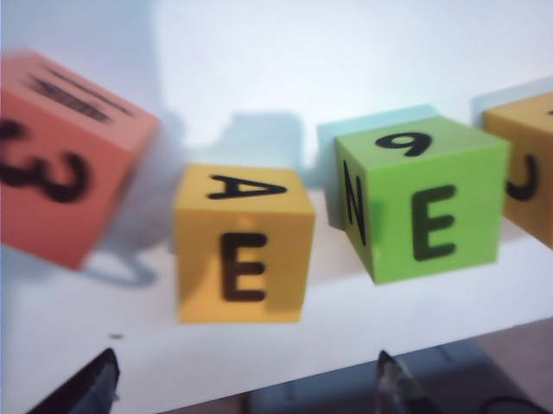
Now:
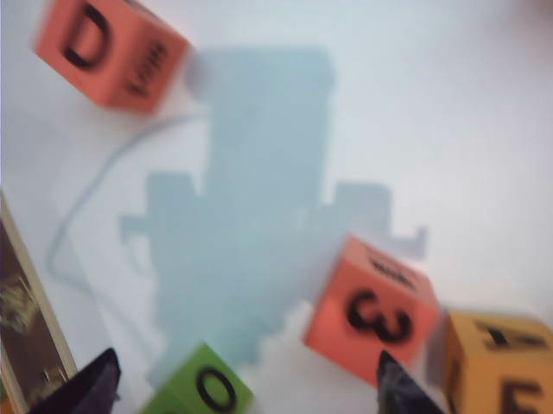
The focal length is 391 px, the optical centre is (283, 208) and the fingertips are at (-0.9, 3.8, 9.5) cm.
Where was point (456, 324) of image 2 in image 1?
[185, 178]
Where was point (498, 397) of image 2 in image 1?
[217, 253]
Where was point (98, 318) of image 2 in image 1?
out of view
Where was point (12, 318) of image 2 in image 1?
out of view
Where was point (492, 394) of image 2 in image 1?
[210, 251]
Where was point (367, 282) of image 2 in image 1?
[17, 112]
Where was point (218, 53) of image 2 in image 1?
out of view
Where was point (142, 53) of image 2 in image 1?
out of view
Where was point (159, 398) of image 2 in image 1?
out of view
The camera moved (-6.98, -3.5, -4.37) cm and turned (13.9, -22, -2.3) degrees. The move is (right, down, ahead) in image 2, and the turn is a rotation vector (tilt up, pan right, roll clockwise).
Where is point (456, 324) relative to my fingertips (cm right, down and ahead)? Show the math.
Match in image 1: (185, 178)
Lens distortion: small
Without the rotation = (185, 178) rotated by (-13.9, 22, 2.3) degrees = (337, 273)
Shift in x = 337 − 456 = -119 px
Pixels from centre = 337 − 283 = 54 px
Depth = (focal length × move right − pixels from centre × move ahead) ÷ shift = (391 × (-6.98) − 54 × (-4.37)) ÷ (-119) = (-2729.18 − (-235.98)) ÷ (-119) = -2493.2 ÷ (-119) = 21.0 cm
Right of the camera = (x − centre x) × depth ÷ focal length = (456 − 283) × 21.0 ÷ 391 = 9.3 cm
Down from the camera = (y − centre y) × depth ÷ focal length = (324 − 208) × 21.0 ÷ 391 = 6.2 cm
Offset = (right, down, depth) − fingertips = (9.3, 6.2, 21.0) − (-0.9, 3.8, 9.5) = (10.2, 2.4, 11.5) cm
Between the fingers? no
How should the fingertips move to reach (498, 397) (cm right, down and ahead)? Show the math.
Match in image 1: (217, 253)
Lens distortion: small
Without the rotation = (217, 253) rotated by (-13.9, 22, 2.3) degrees = (366, 356)
Shift in x = 366 − 498 = -132 px
Pixels from centre = 366 − 283 = 83 px
Depth = (focal length × move right − pixels from centre × move ahead) ÷ shift = (391 × (-6.98) − 83 × (-4.37)) ÷ (-132) = (-2729.18 − (-362.71)) ÷ (-132) = -2366.47 ÷ (-132) = 17.9 cm
Right of the camera = (x − centre x) × depth ÷ focal length = (498 − 283) × 17.9 ÷ 391 = 9.8 cm
Down from the camera = (y − centre y) × depth ÷ focal length = (397 − 208) × 17.9 ÷ 391 = 8.7 cm
Offset = (right, down, depth) − fingertips = (9.8, 8.7, 17.9) − (-0.9, 3.8, 9.5) = (10.7, 4.9, 8.4) cm
Between the fingers? no
